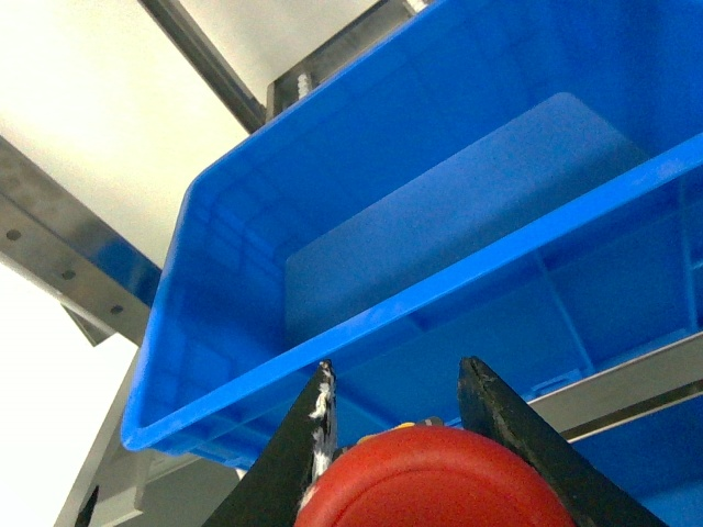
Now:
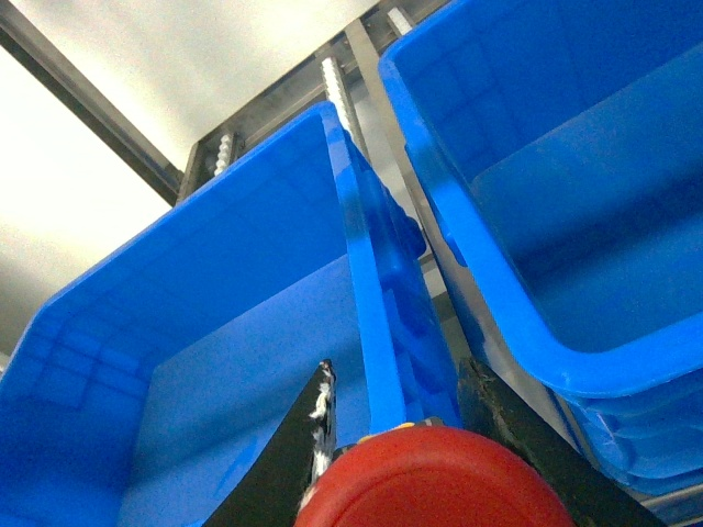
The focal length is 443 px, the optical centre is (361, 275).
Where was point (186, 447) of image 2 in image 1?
[348, 310]
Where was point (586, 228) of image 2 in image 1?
out of view
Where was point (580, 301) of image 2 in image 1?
out of view
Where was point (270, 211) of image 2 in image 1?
[446, 67]
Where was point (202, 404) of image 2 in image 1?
[358, 274]
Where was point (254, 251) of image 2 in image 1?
[417, 118]
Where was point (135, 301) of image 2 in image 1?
[290, 173]
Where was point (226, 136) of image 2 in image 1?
[303, 75]
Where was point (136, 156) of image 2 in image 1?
[226, 85]
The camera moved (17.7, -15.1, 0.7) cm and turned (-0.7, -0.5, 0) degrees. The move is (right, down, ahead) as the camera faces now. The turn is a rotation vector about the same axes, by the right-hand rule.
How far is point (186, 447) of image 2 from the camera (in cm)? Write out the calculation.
Same point in image 1: (348, 310)
Lens distortion: small
With the camera's turn undone = (348, 310) rotated by (0.7, 0.5, 0) degrees = (352, 305)
Disparity in x = 352 - 186 = 166 px
Pixels from centre = 352 - 361 = -9 px
Depth = (focal length * move right - pixels from centre * move ahead) / disparity = (443 * 17.7 - (-9) * 0.7) / 166 = (7841.1 - (-6.3)) / 166 = 7847.4 / 166 = 47.3 cm
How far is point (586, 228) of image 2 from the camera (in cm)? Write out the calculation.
Same point in image 1: out of view, so can't triangulate
Depth ≈ 35.4 cm
